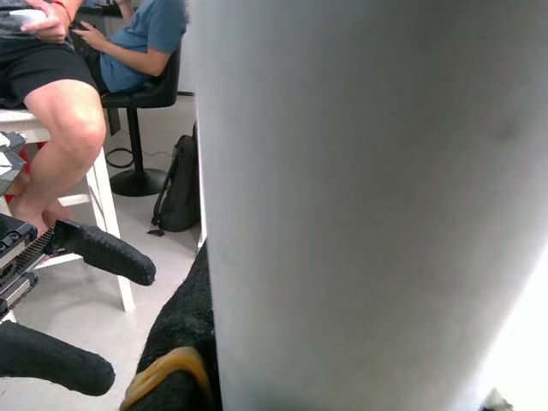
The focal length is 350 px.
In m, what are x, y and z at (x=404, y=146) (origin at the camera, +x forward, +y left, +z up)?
(0.050, -0.019, 0.008)

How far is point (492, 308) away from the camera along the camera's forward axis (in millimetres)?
57

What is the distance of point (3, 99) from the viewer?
0.827 m

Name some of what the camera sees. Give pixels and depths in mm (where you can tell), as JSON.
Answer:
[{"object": "seated person", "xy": [59, 95], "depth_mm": 808}, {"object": "leg", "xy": [369, 205], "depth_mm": 52}, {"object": "backpack", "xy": [181, 193]}]

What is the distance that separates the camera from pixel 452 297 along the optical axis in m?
0.056

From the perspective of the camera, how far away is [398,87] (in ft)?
0.158

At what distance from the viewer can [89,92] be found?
0.842m

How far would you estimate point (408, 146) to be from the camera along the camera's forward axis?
5.0 cm

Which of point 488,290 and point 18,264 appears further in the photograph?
point 18,264

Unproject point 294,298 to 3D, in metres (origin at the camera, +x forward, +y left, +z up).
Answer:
(0.058, -0.003, -0.016)

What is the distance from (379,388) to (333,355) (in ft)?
0.036

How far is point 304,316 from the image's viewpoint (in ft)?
0.193

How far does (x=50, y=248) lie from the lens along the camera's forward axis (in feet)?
0.683

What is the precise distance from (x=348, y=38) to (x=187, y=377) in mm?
63

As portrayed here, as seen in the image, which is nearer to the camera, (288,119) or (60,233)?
(288,119)

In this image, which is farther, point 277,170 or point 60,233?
point 60,233

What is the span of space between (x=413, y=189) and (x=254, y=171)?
0.024m
